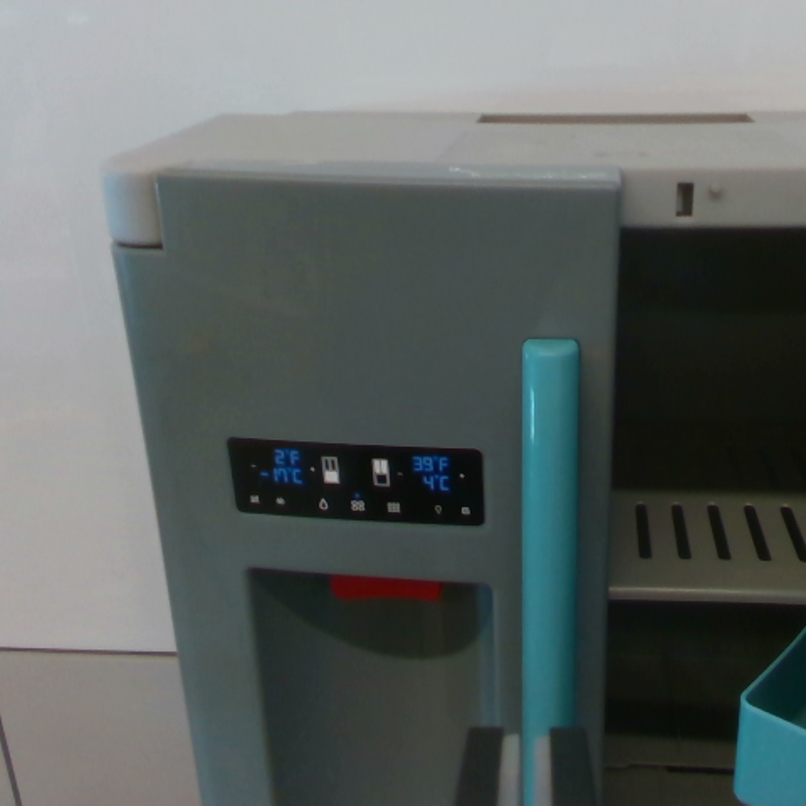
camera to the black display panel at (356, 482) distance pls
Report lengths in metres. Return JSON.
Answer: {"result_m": 0.330}
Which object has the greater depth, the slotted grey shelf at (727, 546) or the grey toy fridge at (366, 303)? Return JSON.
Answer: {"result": "slotted grey shelf"}
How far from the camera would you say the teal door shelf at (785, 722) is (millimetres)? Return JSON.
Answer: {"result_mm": 284}
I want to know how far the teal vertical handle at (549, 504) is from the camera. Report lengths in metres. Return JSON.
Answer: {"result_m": 0.314}
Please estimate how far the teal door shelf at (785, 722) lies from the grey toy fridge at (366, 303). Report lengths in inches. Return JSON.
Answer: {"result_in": 6.6}
